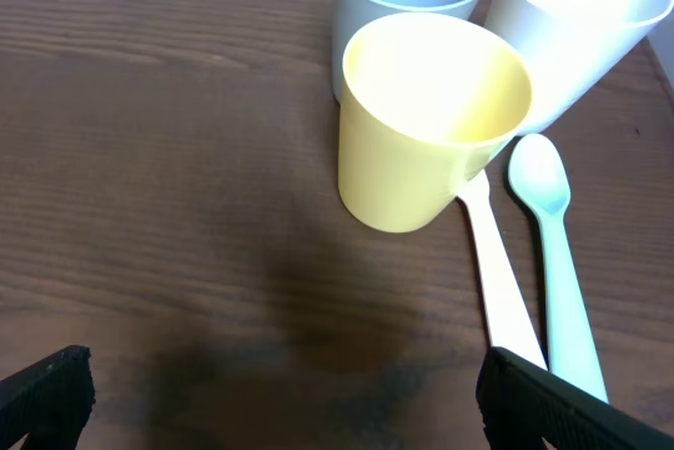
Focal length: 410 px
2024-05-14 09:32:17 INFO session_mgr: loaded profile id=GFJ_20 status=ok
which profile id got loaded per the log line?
GFJ_20
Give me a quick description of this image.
A gripper's two black fingers reach over a dark wood-grain surface with a few plastic cups and two spoons on it.
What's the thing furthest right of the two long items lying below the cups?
It's a light turquoise spoon.
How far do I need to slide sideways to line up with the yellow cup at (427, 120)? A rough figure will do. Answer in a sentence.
It comes to 3 inches right.
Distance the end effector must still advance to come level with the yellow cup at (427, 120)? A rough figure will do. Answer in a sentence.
That'd be 6 inches.
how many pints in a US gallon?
8 pints
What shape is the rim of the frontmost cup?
The rim is round.
